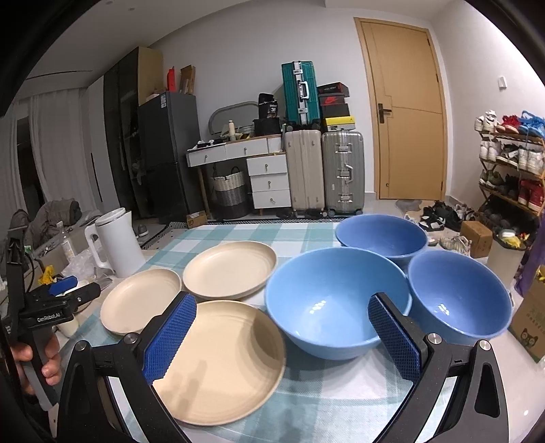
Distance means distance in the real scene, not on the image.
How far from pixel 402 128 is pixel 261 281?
97.55 inches

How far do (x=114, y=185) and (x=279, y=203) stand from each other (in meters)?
2.618

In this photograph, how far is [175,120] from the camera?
72.66 inches

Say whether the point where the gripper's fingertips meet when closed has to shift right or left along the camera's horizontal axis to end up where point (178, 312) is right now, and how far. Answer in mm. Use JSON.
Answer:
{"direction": "left", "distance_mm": 52}

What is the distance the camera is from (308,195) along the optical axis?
196.8 centimetres

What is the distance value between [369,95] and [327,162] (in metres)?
1.080

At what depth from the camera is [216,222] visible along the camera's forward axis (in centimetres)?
218.2

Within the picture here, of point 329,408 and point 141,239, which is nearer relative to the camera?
point 329,408

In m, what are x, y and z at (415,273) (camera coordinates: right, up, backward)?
(0.197, -0.056, -0.262)

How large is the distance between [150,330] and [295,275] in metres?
0.260

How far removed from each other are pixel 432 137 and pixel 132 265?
2960mm

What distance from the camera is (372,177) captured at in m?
2.253

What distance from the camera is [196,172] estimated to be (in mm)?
2290

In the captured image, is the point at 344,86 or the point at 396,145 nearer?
the point at 344,86

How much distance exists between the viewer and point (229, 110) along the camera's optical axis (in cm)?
209.5

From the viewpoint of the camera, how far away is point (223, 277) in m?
0.429

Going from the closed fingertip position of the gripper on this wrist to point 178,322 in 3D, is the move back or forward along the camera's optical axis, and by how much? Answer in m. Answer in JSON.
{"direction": "back", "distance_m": 0.043}

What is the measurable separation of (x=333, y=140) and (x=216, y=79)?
1732 mm

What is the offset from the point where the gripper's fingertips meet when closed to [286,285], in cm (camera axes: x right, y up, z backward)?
(0.6, -3.8, -17.6)

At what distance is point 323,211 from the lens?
2.017m

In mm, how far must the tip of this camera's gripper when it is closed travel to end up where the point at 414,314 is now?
177

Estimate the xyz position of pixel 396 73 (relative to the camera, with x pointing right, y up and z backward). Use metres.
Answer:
(1.323, 1.883, -1.591)

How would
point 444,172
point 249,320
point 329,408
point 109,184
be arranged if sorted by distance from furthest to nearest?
1. point 109,184
2. point 444,172
3. point 249,320
4. point 329,408

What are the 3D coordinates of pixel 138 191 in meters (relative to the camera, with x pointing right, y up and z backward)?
(-2.022, 0.614, -2.381)

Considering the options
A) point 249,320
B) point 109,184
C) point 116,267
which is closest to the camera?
point 249,320

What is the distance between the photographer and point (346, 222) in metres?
0.431

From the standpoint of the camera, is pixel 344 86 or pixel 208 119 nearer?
pixel 344 86
